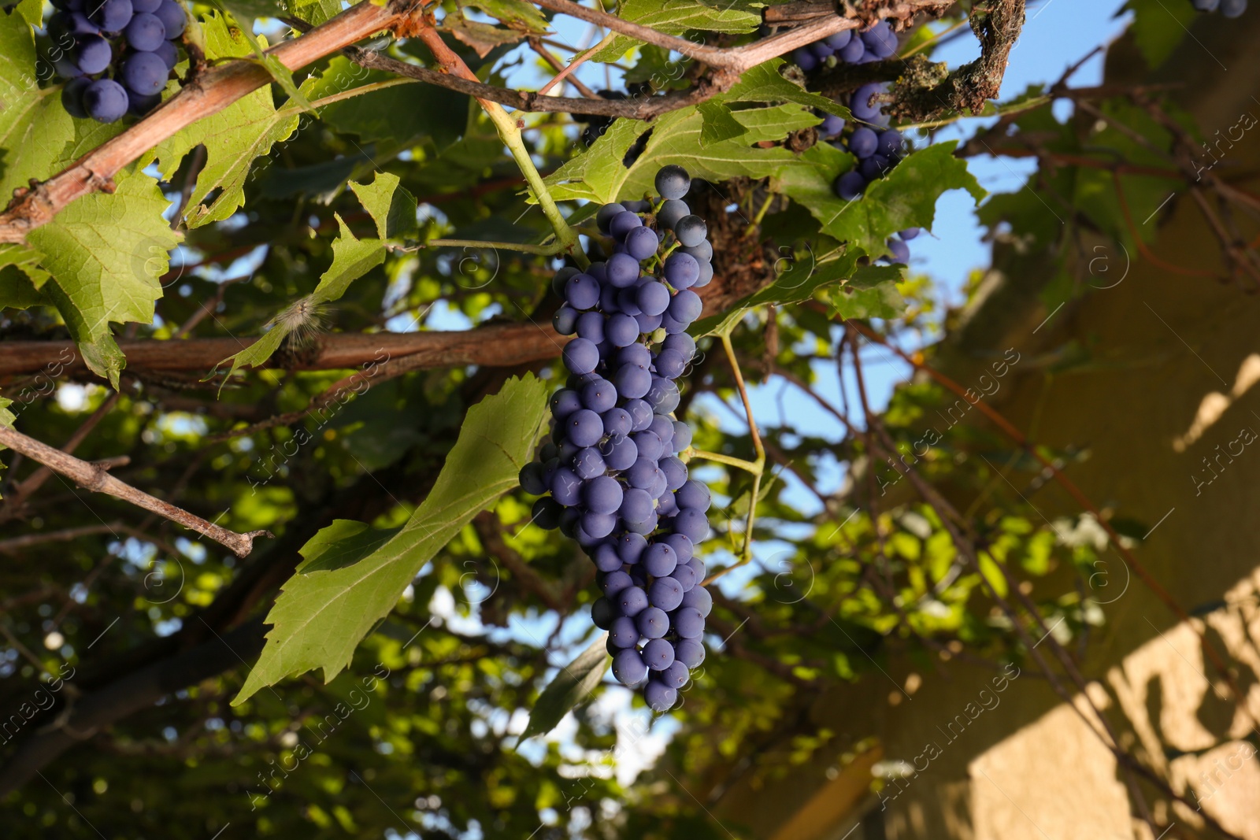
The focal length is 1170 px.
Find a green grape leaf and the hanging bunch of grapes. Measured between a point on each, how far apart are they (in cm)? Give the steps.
Green grape leaf: pixel (394, 556), depth ~ 44.0 cm
Hanging bunch of grapes: pixel (634, 438), depth ~ 41.1 cm
Gap across the image ~ 10.1 cm
Depth gap = 44.0 - 41.1 = 2.9 cm
Straight-line distance = sqrt(gap across the image**2 + depth gap**2) = sqrt(10.1**2 + 2.9**2) = 10.5 cm
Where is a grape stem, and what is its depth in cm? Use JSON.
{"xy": [513, 145], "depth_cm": 39.8}
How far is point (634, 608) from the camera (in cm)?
41.2
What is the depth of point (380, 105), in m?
0.606
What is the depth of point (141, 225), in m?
0.422
